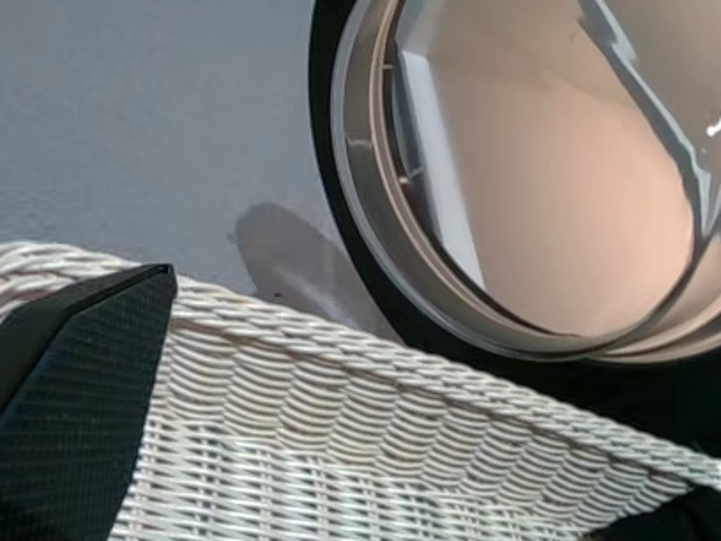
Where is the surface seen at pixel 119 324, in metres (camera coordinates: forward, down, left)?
(0.094, 0.007, 0.032)

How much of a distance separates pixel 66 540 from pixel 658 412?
1.220 feet

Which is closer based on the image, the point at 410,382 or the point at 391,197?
the point at 410,382

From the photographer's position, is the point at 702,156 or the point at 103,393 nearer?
the point at 103,393

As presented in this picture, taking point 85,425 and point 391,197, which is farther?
point 391,197

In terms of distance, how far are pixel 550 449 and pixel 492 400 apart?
4.2 cm

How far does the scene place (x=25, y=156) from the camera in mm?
711

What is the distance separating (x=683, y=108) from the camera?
0.962 feet

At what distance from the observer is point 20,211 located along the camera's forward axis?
66.7cm

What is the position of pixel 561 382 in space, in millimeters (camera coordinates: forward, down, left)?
(412, 66, -119)

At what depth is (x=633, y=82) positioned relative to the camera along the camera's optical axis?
305mm

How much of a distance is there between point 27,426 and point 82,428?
0.44 inches

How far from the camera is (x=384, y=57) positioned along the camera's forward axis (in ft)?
1.300

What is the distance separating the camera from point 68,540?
8.1cm

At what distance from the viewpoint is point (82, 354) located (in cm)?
8.5

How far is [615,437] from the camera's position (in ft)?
1.037

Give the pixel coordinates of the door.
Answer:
(592, 110)

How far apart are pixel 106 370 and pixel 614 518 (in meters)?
0.305
